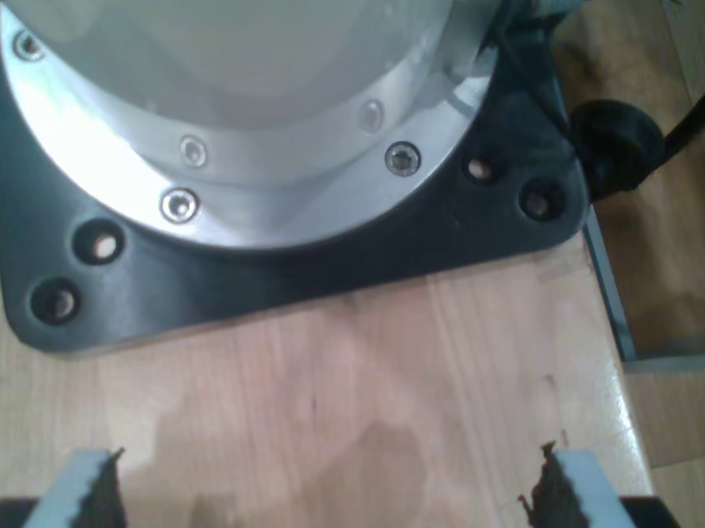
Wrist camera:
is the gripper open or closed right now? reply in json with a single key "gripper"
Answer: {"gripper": "open"}
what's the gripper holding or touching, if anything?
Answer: nothing
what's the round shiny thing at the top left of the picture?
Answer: a silver metal flange with bolts
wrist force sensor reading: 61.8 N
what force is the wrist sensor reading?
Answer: the wrist force sensor reads 61.8 N.
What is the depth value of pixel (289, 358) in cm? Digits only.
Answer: 18.8
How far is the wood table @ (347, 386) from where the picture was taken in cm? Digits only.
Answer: 18.8
